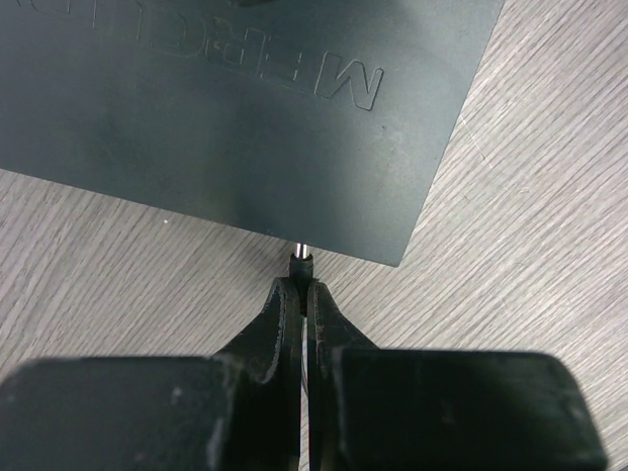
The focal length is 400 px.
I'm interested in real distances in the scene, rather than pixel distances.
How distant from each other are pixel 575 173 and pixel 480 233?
3.9 cm

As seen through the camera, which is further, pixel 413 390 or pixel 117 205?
pixel 117 205

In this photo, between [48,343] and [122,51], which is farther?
[48,343]

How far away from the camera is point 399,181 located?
0.117 metres

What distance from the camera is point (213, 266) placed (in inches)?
6.03

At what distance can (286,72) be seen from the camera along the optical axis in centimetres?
10.5

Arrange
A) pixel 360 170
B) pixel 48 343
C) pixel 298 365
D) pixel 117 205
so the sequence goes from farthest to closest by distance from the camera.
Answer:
pixel 48 343 → pixel 117 205 → pixel 360 170 → pixel 298 365

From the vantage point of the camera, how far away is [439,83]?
0.107m

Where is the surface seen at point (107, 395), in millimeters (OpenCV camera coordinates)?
(-17, 13, 32)

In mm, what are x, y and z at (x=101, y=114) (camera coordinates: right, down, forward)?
(-58, -33, 108)

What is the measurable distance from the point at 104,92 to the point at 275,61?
0.153ft

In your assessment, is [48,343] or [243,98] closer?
[243,98]

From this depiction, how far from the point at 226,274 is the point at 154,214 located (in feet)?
0.114

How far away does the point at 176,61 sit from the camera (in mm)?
103

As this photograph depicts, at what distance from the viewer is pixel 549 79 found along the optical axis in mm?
131

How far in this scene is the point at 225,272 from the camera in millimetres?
154

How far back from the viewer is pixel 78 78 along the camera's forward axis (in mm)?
104

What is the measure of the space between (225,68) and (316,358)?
3.05 inches

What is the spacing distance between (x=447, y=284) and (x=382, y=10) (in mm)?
103

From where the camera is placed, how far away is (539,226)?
0.151 m

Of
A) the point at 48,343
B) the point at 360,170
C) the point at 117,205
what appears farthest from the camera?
the point at 48,343

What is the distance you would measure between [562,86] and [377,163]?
0.073 metres

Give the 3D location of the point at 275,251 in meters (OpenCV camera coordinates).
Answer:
(-0.015, 0.006, 0.151)
